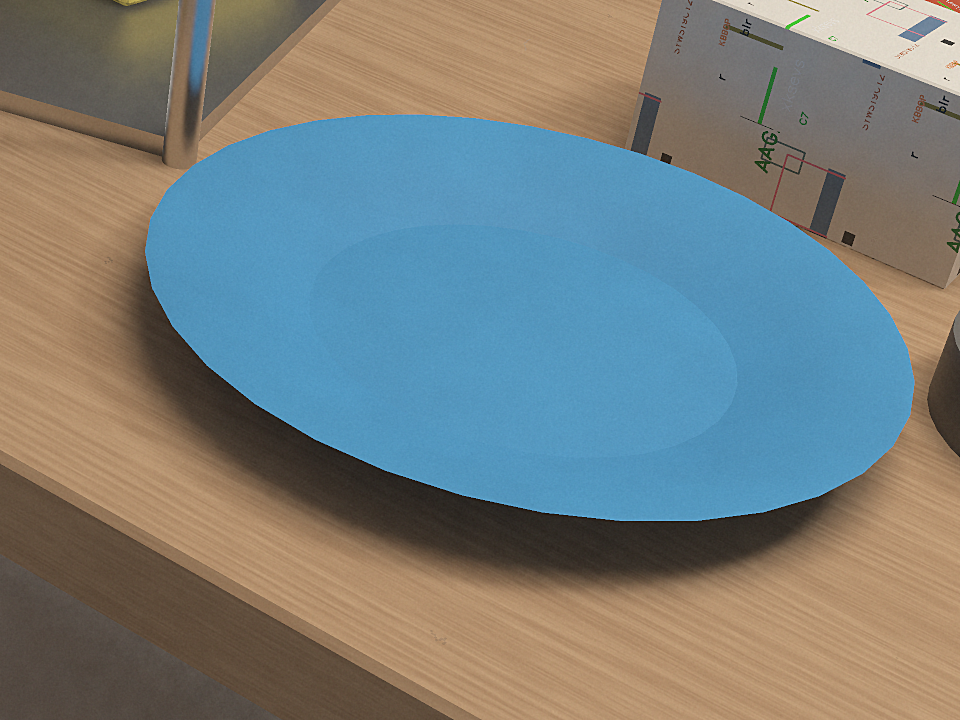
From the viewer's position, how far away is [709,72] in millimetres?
615

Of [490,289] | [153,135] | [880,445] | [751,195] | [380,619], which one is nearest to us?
[380,619]

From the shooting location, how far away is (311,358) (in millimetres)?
477

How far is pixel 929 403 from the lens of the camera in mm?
531

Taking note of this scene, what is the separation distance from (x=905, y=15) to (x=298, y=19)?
21.8cm

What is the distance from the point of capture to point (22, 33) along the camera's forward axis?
24.31 inches

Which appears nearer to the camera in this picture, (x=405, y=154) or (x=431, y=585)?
(x=431, y=585)

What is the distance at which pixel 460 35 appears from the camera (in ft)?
2.328

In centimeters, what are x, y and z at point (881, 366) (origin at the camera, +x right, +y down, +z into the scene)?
(11.2, 0.2, 51.0)

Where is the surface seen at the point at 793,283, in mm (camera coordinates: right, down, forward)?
(94, -23, 551)

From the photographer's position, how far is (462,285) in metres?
0.532

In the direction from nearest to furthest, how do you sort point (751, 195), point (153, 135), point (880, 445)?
point (880, 445) → point (153, 135) → point (751, 195)

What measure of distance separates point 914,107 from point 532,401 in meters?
0.181

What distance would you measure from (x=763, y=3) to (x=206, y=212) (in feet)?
0.689

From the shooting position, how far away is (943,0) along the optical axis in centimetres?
82.7

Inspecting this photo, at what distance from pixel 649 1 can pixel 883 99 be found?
218 mm

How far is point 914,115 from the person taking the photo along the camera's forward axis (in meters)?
0.582

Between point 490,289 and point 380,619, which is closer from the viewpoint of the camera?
point 380,619

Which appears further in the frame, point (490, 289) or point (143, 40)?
point (143, 40)

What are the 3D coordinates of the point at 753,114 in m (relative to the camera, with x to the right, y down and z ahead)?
(0.091, -0.082, 0.612)

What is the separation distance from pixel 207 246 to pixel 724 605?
17.4 centimetres

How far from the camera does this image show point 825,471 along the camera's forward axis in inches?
18.01

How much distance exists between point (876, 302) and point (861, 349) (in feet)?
0.084
